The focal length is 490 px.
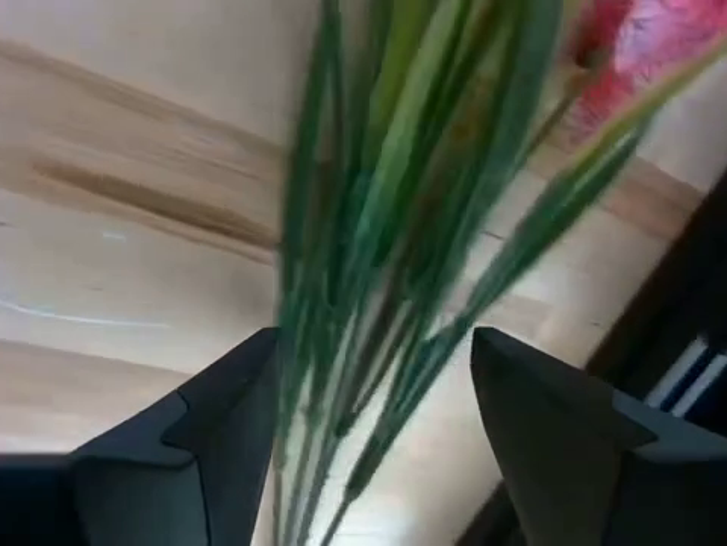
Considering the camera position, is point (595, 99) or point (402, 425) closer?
point (595, 99)

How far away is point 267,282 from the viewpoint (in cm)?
11.4

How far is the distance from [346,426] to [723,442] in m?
0.090

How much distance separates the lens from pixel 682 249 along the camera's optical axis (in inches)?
5.33

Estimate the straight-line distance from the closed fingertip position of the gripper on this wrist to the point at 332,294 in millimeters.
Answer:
19

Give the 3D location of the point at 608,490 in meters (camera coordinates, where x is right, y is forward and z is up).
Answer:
(0.032, 0.066, -0.029)

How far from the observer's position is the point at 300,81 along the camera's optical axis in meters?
0.094

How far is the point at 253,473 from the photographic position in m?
0.080

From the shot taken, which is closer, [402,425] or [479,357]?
[479,357]

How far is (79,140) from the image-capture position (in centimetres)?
8.9

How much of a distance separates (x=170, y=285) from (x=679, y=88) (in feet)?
0.397

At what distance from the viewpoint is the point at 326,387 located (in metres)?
0.126

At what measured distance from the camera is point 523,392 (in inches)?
3.40

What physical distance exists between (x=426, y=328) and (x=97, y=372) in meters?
0.080

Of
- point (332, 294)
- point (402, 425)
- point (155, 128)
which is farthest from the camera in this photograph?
point (402, 425)

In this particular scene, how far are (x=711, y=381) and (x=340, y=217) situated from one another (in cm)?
11.8

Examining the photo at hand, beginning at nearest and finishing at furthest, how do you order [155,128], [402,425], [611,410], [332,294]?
1. [611,410]
2. [155,128]
3. [332,294]
4. [402,425]

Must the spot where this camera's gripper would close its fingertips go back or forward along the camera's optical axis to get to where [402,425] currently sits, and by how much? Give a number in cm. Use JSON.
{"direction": "forward", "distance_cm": 3.2}

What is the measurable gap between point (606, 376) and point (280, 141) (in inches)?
4.71

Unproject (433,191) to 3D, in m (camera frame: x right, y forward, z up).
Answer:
(0.015, 0.109, 0.018)

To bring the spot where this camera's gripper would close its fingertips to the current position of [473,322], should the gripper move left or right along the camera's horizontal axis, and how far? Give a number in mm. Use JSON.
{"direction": "right", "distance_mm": 23}

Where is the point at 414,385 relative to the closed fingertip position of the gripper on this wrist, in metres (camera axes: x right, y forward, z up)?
(0.008, 0.025, -0.013)

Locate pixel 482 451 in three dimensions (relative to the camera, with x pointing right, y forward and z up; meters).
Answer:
(0.038, 0.162, -0.058)

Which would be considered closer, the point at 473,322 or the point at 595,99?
the point at 595,99

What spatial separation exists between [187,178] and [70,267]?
3.2cm

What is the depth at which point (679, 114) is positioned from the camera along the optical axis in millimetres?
118

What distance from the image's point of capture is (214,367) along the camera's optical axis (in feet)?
0.271
